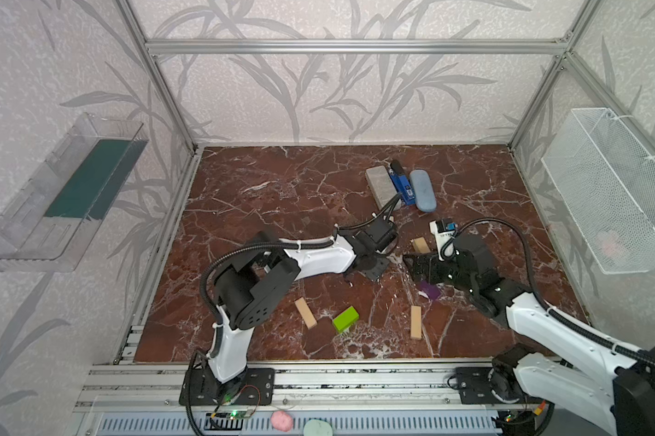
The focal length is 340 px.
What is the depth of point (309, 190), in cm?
111.3
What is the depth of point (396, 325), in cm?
84.1
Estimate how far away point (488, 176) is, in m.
1.155
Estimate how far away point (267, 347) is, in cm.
81.1
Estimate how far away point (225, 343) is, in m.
0.561
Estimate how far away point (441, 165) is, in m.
1.191
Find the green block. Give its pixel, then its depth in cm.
(342, 321), 82.9 cm
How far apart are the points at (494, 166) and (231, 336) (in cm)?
100.4
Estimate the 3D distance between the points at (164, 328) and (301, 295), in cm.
34.4
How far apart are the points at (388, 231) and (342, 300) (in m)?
0.261
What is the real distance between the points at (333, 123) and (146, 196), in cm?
64.1
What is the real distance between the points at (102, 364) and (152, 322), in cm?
13.9
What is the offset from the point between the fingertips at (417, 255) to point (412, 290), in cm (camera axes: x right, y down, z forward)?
-0.8, 10.2, 3.1
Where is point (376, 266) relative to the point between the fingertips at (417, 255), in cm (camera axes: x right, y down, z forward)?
-10.9, 2.3, -2.3
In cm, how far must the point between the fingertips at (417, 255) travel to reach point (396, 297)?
12.8
